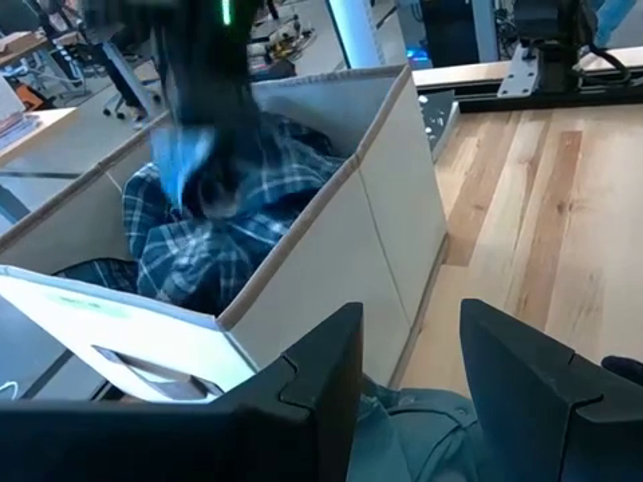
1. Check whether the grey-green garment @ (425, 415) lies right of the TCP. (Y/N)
Y.
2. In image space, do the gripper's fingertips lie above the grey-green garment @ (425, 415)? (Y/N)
Y.
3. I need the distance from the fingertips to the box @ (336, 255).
The gap is 18.9 centimeters.
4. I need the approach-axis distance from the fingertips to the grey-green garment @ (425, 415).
12.8 centimeters in the pointing direction.
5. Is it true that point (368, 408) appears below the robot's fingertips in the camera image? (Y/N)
Y.
